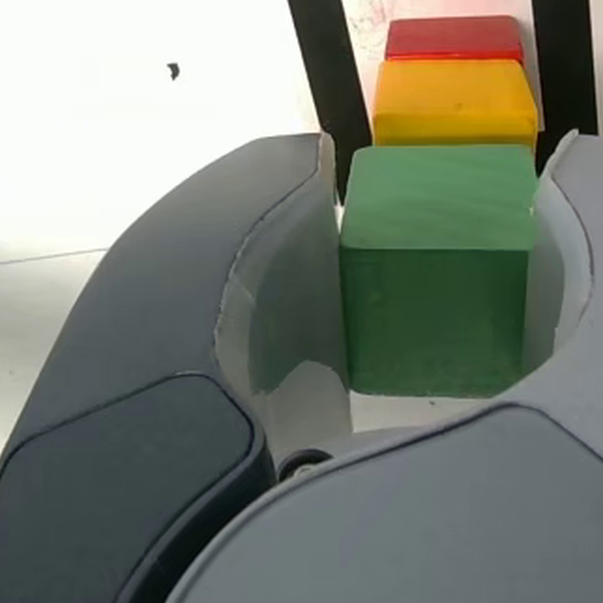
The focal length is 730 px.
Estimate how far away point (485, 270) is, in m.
0.12
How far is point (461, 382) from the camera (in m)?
0.13
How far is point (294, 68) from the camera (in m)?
0.26
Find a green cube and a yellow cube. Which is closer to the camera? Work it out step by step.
Green cube: pixel (437, 240), depth ≈ 12.2 cm
Yellow cube: pixel (433, 103), depth ≈ 18.0 cm
Comparison: 12.2 < 18.0
Closer to the camera: green cube
